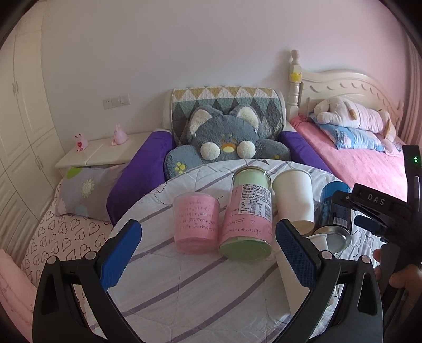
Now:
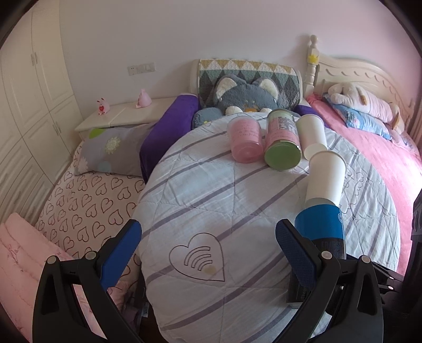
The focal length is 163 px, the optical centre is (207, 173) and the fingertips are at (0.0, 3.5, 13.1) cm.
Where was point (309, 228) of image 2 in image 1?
out of view
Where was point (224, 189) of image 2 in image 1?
[166, 294]
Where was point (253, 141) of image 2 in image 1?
[200, 237]
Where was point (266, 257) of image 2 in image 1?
out of view
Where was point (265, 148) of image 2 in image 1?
[219, 242]
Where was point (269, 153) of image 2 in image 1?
[224, 248]
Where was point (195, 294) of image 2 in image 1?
out of view
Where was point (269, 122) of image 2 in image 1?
[232, 190]
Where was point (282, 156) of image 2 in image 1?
[243, 249]
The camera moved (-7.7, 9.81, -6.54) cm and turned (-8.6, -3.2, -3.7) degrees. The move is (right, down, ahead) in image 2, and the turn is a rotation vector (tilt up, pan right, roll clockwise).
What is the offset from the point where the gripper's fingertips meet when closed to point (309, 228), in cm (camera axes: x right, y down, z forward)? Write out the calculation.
In image 1: out of view, so can't triangulate
Depth by eye ≈ 14.3 cm
Right of the camera ≈ 11.0 cm
Down from the camera ≈ 5.8 cm
From the fingertips = (right, down, depth) − fingertips = (11.0, 5.8, 14.3) − (0.0, 3.5, 13.1) = (11.0, 2.3, 1.2) cm
Between the fingers? no
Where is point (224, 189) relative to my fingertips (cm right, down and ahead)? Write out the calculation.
In image 1: (166, 294)
Lens distortion: too large to triangulate
Depth by eye ≈ 24.5 cm
Right of the camera = (x − centre x) × depth ÷ focal length = (224 − 207) × 24.5 ÷ 163 = 2.6 cm
Down from the camera = (y − centre y) × depth ÷ focal length = (189 − 173) × 24.5 ÷ 163 = 2.4 cm
From the fingertips = (right, down, depth) − fingertips = (2.6, 2.4, 24.5) − (0.0, 3.5, 13.1) = (2.6, -1.1, 11.4) cm
Between the fingers? no
